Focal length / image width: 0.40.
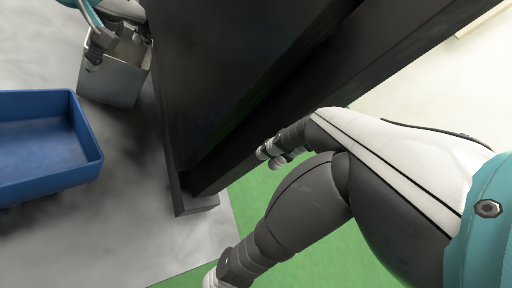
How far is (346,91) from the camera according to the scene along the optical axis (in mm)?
210

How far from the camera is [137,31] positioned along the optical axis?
0.409 m

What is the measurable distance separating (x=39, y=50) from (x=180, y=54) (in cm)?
31.0

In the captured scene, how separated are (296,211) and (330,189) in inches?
0.65

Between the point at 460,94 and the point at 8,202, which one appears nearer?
the point at 8,202

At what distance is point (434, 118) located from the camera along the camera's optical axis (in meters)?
3.292

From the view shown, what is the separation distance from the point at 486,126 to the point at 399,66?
4013 millimetres

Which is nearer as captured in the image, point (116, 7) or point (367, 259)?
point (116, 7)

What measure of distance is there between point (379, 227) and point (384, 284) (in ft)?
9.355

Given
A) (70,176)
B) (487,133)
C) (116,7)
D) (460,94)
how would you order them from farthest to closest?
(460,94)
(487,133)
(70,176)
(116,7)

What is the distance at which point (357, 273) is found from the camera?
201.3 cm

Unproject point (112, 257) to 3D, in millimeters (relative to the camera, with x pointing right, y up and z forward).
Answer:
(-229, -181, 342)

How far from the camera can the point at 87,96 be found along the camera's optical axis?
0.425 meters

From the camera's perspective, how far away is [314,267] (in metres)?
1.727

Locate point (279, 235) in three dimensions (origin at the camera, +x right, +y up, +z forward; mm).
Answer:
(10, -39, 92)

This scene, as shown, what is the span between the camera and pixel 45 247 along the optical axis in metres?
0.303

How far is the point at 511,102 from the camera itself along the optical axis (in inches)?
107.50

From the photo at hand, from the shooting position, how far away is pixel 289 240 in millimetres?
90

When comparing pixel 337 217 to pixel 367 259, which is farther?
pixel 367 259

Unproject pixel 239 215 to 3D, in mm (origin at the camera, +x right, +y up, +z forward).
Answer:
(-118, -512, 1534)

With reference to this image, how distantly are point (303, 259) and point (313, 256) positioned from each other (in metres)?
0.130

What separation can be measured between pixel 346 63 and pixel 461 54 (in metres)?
4.252

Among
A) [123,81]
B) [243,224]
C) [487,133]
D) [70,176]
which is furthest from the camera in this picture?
[487,133]
